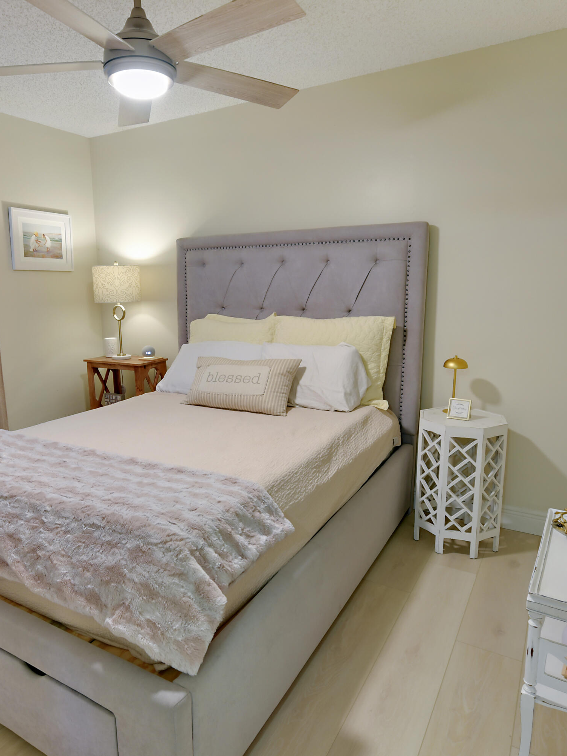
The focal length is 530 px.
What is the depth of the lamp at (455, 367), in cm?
276.9
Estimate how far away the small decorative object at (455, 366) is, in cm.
276.9
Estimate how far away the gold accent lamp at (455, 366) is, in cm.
276.9
